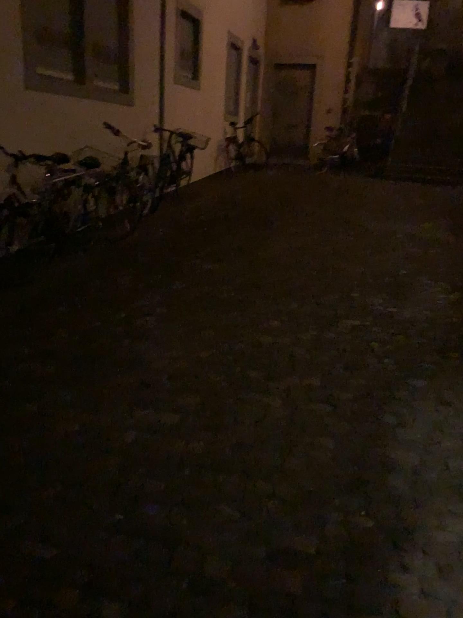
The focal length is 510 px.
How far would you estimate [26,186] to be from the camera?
4605 mm

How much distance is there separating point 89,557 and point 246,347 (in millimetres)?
1648

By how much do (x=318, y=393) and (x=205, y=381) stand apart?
0.60 metres

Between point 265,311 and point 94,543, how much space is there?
220cm

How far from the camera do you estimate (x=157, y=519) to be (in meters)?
1.84

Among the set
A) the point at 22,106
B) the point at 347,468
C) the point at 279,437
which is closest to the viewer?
the point at 347,468

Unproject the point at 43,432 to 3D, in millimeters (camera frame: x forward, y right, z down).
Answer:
(2332, -853, 591)

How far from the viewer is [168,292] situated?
13.3ft

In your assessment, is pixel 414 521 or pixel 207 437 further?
pixel 207 437

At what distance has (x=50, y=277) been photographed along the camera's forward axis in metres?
4.37

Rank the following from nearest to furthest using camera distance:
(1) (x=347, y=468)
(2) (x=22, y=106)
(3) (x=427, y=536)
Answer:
1. (3) (x=427, y=536)
2. (1) (x=347, y=468)
3. (2) (x=22, y=106)

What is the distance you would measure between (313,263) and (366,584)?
11.4 ft

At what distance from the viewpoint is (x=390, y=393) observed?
2639 mm

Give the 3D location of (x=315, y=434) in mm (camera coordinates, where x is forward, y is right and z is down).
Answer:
(2307, 385, 596)

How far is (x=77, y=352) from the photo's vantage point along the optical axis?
307cm

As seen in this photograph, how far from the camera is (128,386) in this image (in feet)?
8.88

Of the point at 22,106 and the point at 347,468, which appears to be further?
the point at 22,106

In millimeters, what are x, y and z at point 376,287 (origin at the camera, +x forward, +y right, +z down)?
(4168, 1186, -121)

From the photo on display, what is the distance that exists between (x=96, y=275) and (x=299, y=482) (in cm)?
297

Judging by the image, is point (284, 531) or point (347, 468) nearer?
point (284, 531)

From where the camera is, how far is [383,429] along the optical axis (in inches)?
92.0

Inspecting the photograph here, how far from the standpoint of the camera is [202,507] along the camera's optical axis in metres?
1.89

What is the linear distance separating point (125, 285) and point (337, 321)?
1766mm
